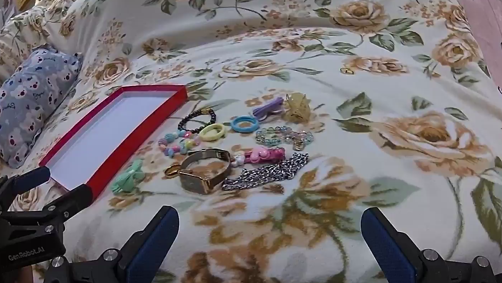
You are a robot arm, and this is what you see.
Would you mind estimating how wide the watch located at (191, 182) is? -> ~5.7 centimeters
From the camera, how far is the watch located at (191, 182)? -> ~21.5 centimeters
